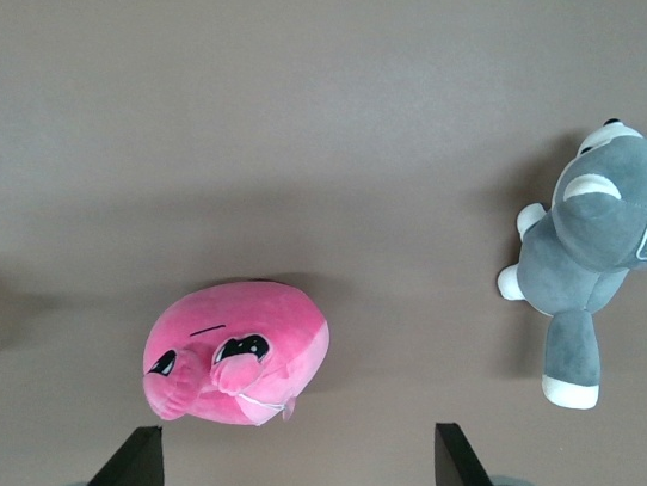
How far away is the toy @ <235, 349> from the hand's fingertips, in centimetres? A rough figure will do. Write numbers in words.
Twenty-two centimetres
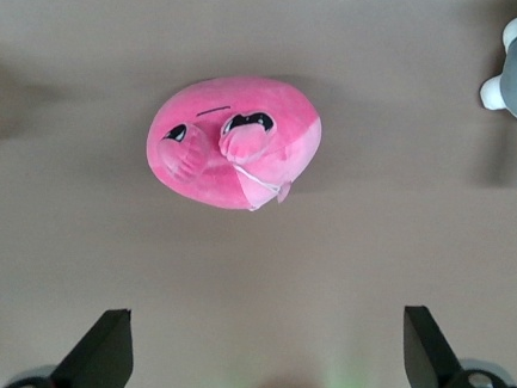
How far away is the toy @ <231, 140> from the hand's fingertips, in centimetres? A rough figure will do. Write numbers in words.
Twenty-five centimetres
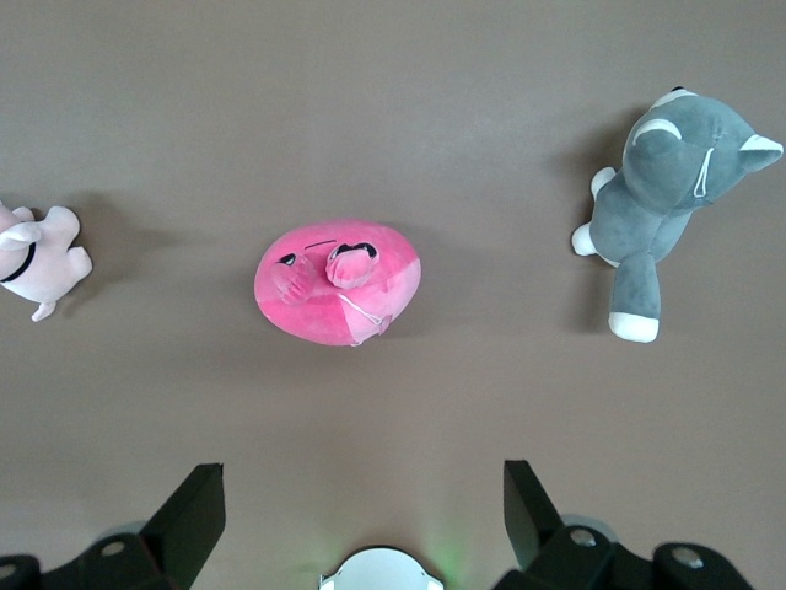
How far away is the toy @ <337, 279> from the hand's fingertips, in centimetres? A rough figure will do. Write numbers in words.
Twenty-nine centimetres
